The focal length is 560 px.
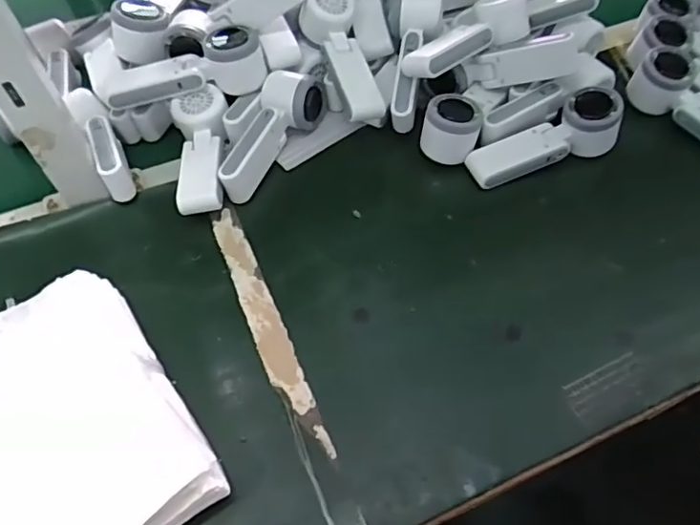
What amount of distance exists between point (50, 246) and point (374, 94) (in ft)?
1.154

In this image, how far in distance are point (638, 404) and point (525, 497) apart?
695mm

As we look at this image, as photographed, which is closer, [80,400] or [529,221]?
[80,400]

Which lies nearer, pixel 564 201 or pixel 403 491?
pixel 403 491

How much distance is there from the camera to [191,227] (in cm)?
56.4

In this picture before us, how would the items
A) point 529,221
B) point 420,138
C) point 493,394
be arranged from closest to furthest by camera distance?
point 493,394 < point 529,221 < point 420,138

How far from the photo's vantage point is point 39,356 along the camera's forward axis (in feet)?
1.486

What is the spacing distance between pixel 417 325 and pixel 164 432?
0.217 meters

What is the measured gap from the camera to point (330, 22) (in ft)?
2.022

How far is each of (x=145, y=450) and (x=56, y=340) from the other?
125 mm

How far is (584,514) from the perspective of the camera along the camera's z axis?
0.961 m

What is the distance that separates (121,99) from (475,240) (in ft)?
1.267

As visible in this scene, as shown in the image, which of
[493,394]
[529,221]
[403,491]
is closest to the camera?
[403,491]

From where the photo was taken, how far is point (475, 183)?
581 mm

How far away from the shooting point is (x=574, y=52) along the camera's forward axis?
57.3 centimetres

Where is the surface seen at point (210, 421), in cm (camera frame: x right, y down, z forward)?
(-10.7, 12.3, 44.5)

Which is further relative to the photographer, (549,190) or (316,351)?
(549,190)

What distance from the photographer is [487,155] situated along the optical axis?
578 millimetres

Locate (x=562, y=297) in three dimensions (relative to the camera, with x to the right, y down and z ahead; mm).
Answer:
(186, 30, 483)

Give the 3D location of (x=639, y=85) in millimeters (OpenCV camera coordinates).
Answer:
(318, -194, 602)

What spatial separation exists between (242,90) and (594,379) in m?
0.455

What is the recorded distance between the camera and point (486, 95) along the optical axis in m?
0.617

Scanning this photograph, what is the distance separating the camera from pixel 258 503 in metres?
0.406
